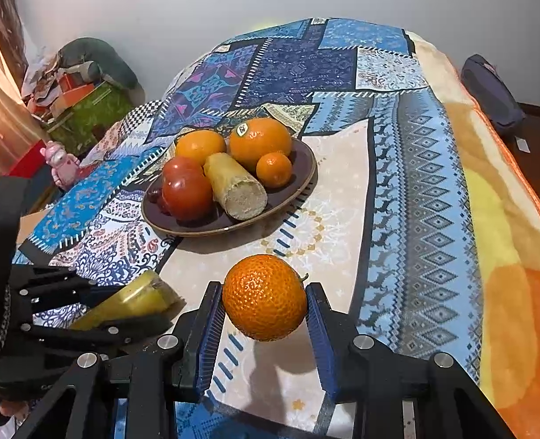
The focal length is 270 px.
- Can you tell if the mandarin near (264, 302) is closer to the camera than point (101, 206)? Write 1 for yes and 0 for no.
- 1
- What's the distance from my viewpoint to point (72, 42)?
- 1100mm
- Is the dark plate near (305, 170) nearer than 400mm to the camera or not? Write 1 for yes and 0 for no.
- 1
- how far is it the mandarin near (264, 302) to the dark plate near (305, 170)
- 183mm
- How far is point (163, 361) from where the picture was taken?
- 67mm
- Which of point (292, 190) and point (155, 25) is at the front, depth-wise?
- point (292, 190)
